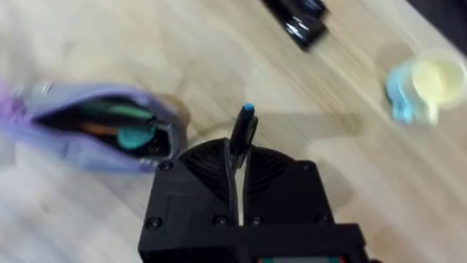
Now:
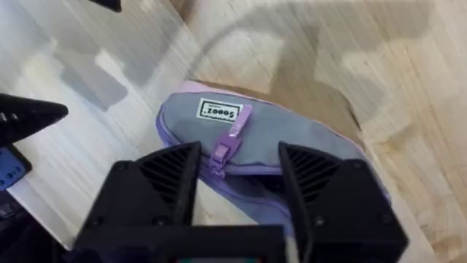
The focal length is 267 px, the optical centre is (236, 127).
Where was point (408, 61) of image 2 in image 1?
[162, 32]
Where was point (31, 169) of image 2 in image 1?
out of view
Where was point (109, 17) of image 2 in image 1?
out of view
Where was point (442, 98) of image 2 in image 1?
[196, 52]
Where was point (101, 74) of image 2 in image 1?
out of view
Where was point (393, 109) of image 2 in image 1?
[167, 68]
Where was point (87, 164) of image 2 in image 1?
out of view
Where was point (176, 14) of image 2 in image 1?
out of view
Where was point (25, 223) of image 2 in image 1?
out of view
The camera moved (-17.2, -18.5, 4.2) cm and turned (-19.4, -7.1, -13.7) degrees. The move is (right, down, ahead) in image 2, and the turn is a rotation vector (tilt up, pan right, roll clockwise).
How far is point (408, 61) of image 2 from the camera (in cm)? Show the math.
Match in image 1: (162, 32)
Lens distortion: small
Corrected for the turn = (162, 32) rotated by (19.4, 7.1, 13.7) degrees = (226, -99)
Parallax in x = 226 − 408 = -182 px
Pixels from centre = 226 − 236 = -10 px
Depth = (focal length × move right − pixels from centre × move ahead) / parallax = (267 × (-17.2) − (-10) × 4.2) / (-182) = (-4592.4 − (-42)) / (-182) = -4550.4 / (-182) = 25.0 cm
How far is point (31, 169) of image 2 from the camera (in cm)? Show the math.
Match in image 1: out of view, so can't triangulate
Estimated depth ≈ 36.0 cm
